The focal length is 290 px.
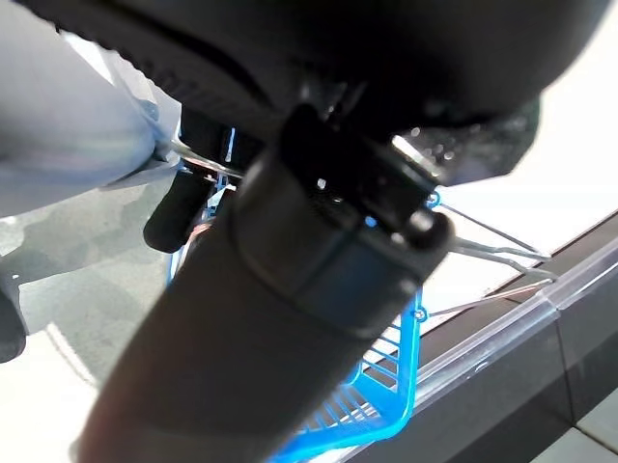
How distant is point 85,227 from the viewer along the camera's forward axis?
429 millimetres

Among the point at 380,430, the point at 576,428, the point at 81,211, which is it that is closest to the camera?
the point at 380,430

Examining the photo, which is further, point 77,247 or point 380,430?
point 77,247

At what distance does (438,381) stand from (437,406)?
3.8 centimetres

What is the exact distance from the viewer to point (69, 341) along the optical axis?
17.40 inches

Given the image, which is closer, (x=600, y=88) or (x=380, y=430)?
(x=380, y=430)

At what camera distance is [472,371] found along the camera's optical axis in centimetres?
49.0

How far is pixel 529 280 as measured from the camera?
2.048 feet

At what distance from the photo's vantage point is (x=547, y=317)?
1.723 ft

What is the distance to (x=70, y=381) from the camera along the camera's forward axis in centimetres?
44.8

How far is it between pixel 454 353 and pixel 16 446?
2.399 feet

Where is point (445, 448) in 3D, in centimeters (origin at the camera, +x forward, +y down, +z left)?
(49.0, 34.4, -23.0)

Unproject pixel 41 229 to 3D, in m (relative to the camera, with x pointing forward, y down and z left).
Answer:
(0.415, -0.023, 0.384)

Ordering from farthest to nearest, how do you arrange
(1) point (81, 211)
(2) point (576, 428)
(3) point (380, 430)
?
(2) point (576, 428) > (1) point (81, 211) > (3) point (380, 430)

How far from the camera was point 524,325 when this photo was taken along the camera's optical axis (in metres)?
0.525

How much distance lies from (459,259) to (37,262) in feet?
2.339

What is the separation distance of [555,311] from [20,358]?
89.0 cm

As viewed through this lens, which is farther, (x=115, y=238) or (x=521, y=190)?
(x=521, y=190)

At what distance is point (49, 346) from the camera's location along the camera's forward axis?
436mm

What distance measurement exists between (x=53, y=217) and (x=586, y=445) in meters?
1.026

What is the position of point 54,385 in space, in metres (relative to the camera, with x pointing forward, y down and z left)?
(0.443, 0.216, 0.392)

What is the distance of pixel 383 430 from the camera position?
285 mm

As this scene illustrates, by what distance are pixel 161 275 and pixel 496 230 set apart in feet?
2.123
